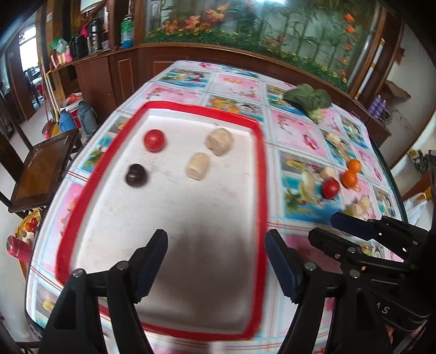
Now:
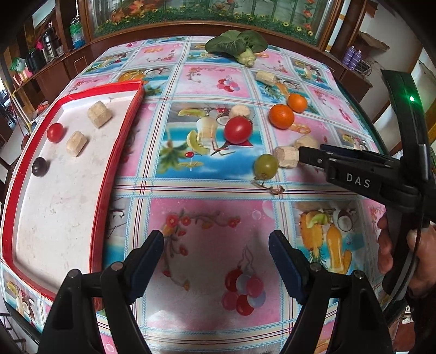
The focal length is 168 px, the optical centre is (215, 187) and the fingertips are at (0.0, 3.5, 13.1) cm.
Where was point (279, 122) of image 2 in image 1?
[348, 184]
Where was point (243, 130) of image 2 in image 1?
[335, 190]
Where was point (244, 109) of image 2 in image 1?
[332, 172]
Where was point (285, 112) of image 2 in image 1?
[353, 177]
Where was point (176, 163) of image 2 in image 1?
[297, 208]
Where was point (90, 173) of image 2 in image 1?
[223, 204]
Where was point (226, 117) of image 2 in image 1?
[318, 174]
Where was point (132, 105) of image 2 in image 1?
[256, 144]
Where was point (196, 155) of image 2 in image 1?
[307, 204]
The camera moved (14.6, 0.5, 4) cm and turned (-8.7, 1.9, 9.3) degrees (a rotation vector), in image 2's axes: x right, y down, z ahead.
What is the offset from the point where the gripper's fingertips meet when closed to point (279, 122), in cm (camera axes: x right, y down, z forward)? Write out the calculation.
Same point in image 1: (348, 184)
Lens distortion: too large to triangulate
Depth ≈ 19.5 cm
Right of the camera ≈ 8.3 cm
Down from the camera ≈ -8.4 cm
From the fingertips = (right, down, depth) − fingertips = (8.3, -8.4, 19.5) − (0.0, 3.5, 13.1) = (8.3, -11.9, 6.4) cm
Between the fingers? no
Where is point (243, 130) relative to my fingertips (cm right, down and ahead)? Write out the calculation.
Same point in image 1: (335, 190)
Lens distortion: too large to triangulate
Depth ≈ 17.1 cm
Right of the camera ≈ 3.0 cm
Down from the camera ≈ -6.2 cm
From the fingertips = (right, down, depth) − fingertips = (3.0, -6.2, 17.1) − (0.0, 3.5, 13.1) = (3.0, -9.7, 4.0) cm
Between the fingers? no
